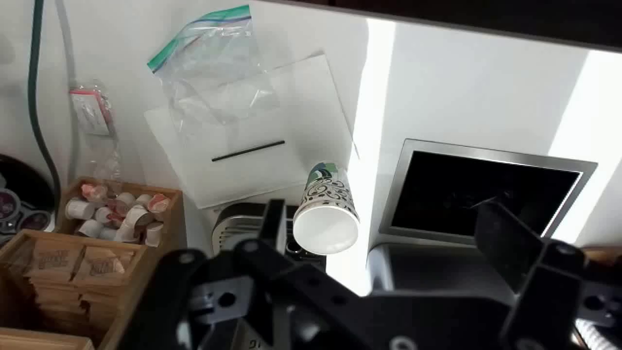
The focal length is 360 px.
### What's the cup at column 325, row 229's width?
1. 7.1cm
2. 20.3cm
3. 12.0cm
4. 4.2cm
1. 7.1cm

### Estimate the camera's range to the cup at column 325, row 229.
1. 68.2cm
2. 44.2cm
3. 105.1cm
2. 44.2cm

